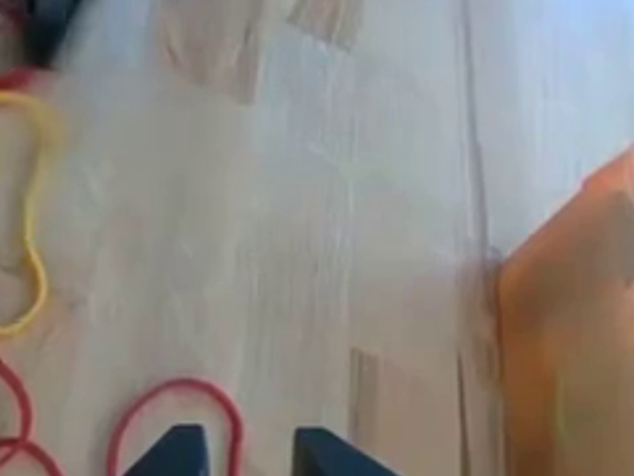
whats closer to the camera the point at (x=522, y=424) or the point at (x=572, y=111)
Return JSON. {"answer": "point at (x=522, y=424)"}
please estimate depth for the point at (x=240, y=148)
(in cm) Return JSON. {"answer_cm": 29.3}
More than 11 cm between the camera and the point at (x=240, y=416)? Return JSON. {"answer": true}
